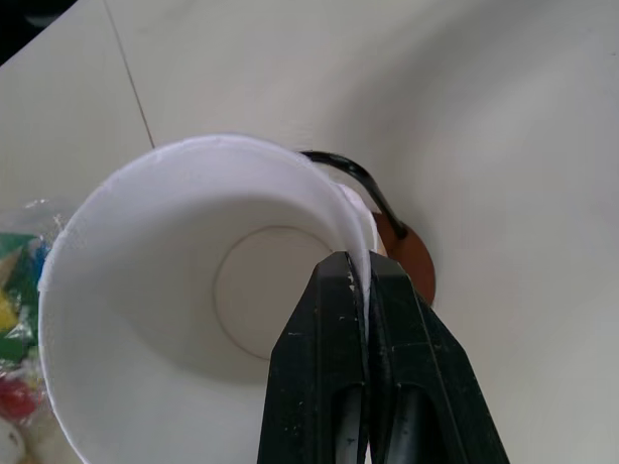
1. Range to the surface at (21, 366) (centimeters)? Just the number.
31.9
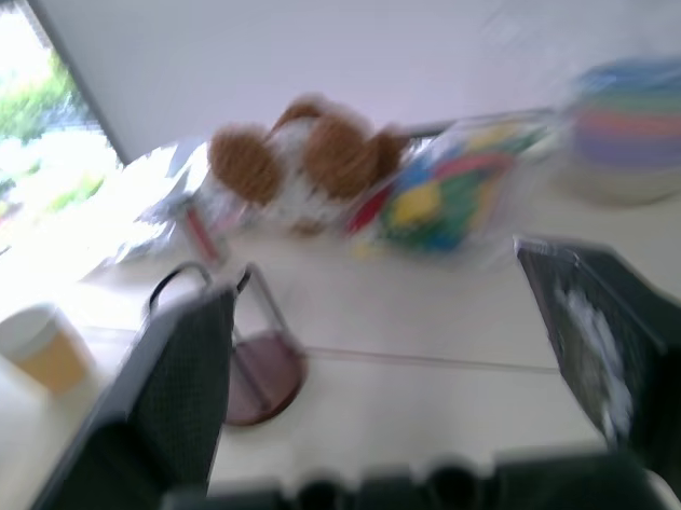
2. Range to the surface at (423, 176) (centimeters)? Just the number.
43.2
